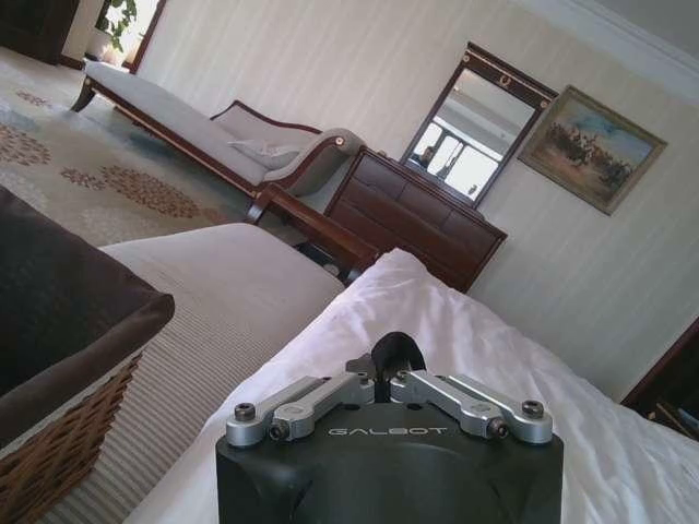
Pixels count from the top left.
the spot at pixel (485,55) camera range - 297 cm
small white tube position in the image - can't see any small white tube
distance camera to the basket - 34 cm
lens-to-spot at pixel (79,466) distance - 41 cm
